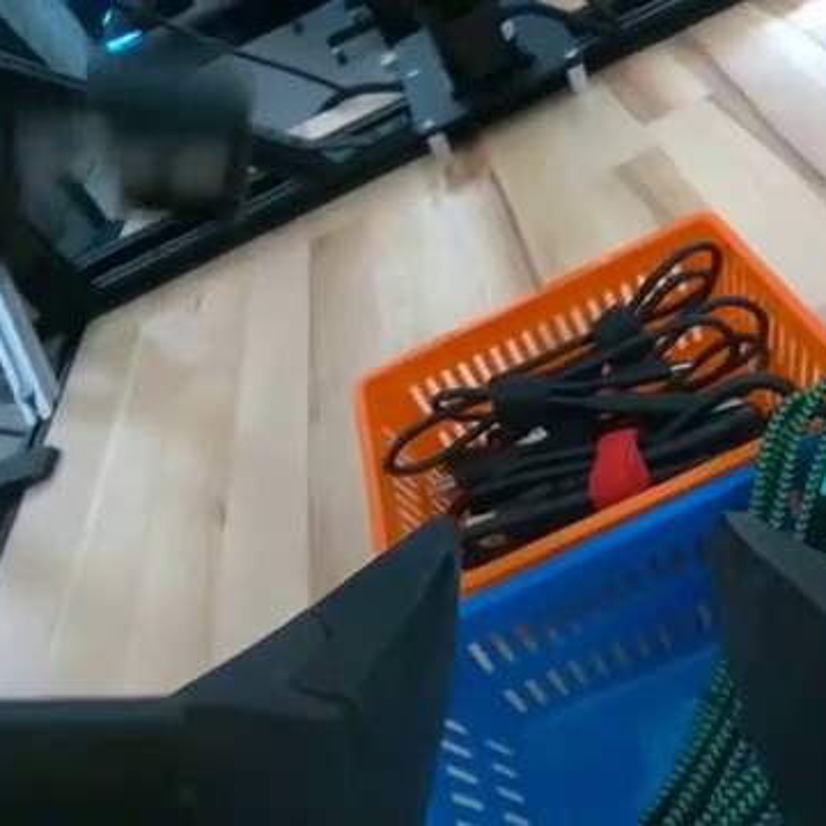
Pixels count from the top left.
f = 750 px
Dragging the blue basket at pixel (574, 666) to the right in the image: away from the centre or toward the centre?
away from the centre

Panning which way, left or right, would be sensible if you want the blue basket at pixel (574, 666) centred in the shot?
right

